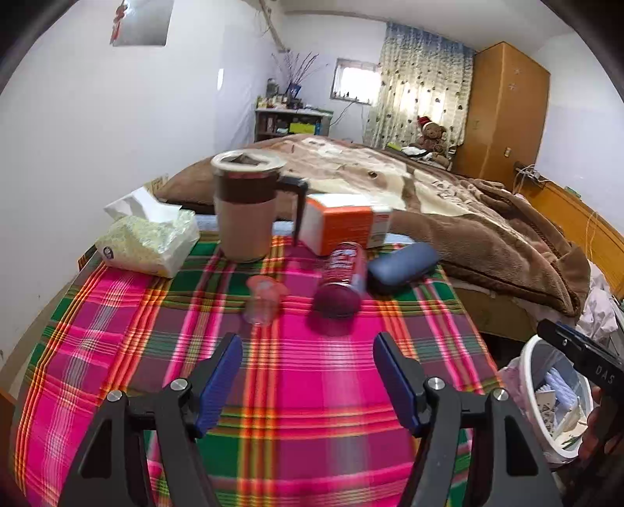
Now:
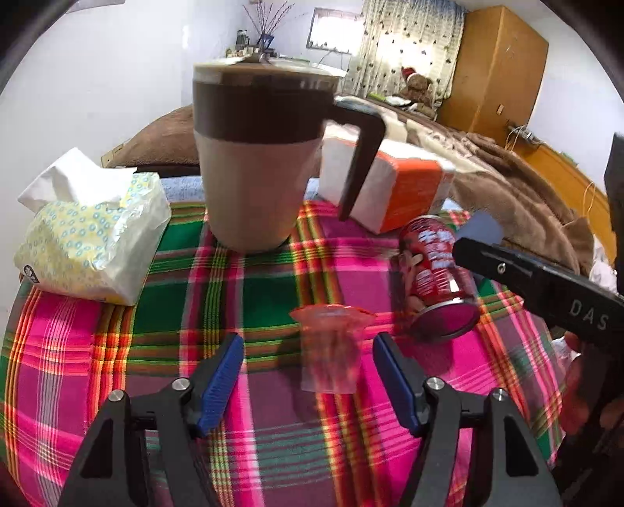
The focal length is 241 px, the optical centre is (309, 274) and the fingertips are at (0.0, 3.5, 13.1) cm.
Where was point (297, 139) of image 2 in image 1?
[261, 201]
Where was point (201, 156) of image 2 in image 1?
[216, 208]
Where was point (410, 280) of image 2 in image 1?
[321, 278]
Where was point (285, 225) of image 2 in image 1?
[257, 247]
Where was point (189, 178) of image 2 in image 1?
[212, 217]
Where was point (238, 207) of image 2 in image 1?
[233, 236]
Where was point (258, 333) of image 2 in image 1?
[233, 297]
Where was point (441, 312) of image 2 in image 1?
[328, 291]
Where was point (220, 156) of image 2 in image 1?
[224, 209]
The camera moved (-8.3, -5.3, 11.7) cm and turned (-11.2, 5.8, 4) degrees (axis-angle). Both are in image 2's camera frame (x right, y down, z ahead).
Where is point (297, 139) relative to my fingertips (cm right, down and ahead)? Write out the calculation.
Match in image 1: (261, 201)
Lens distortion: too large to triangulate
Depth ≈ 11.2 cm
Right of the camera ≈ -0.6 cm
Down from the camera ≈ -7.1 cm
From the fingertips = (right, down, depth) - fingertips = (-0.6, -7.1, 11.2) - (0.0, 3.5, 13.1) = (-0.6, -10.6, -1.9) cm
Is that point where the fingertips would close? no
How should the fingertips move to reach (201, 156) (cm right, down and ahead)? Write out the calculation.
Match in image 1: (216, 208)
Lens distortion: too large to triangulate
Depth ≈ 12.0 cm
Right of the camera ≈ -6.4 cm
Down from the camera ≈ -7.0 cm
From the fingertips = (right, down, depth) - fingertips = (-6.4, -7.0, 12.0) - (0.0, 3.5, 13.1) = (-6.4, -10.5, -1.1) cm
Is that point where the fingertips would close? no
